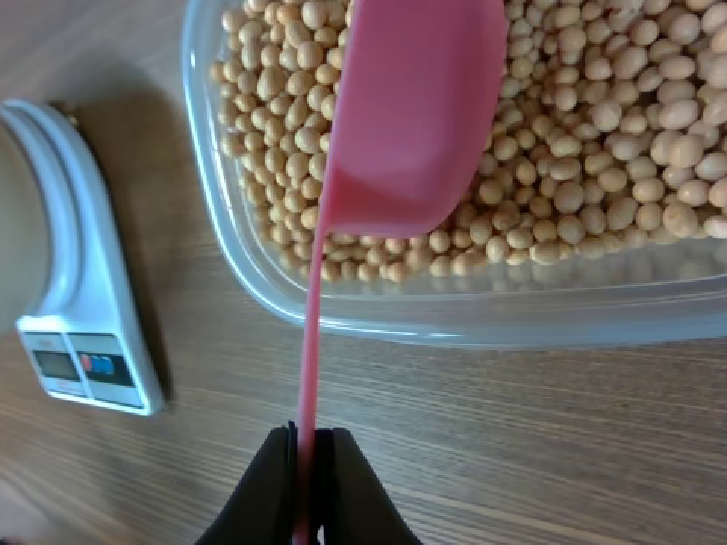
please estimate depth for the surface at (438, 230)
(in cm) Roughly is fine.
14 cm.
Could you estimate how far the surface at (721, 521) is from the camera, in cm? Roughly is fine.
17 cm.
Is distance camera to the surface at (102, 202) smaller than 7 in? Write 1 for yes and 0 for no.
0
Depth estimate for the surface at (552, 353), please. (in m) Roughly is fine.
0.18 m.
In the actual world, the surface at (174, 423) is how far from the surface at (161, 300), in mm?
87 mm.
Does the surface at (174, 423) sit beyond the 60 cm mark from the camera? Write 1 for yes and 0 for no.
0
